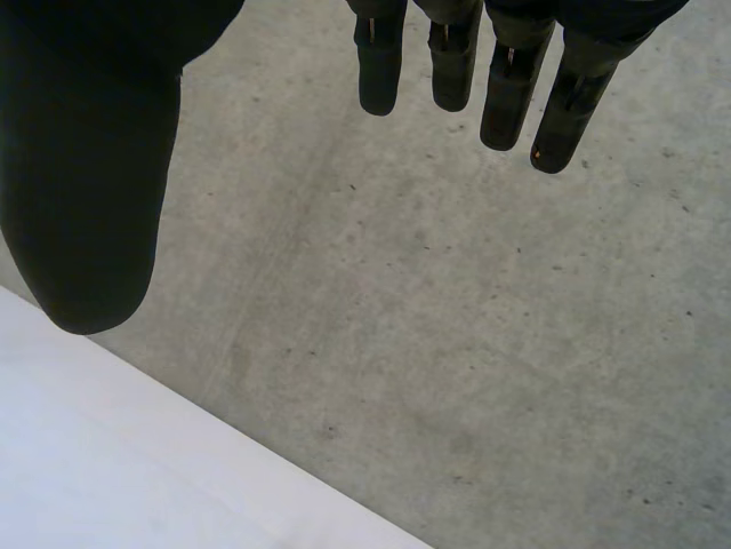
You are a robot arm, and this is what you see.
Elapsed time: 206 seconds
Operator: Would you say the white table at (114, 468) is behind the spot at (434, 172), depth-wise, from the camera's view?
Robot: Nope
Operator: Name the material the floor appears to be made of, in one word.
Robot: Concrete
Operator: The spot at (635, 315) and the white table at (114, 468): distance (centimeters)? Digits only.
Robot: 69.9
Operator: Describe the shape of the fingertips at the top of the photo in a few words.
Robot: Rounded, like blunt rods
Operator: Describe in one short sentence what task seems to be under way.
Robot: No clear task is under way; the open hand is holding nothing.
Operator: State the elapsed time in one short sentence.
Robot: The elapsed time is 206 seconds.
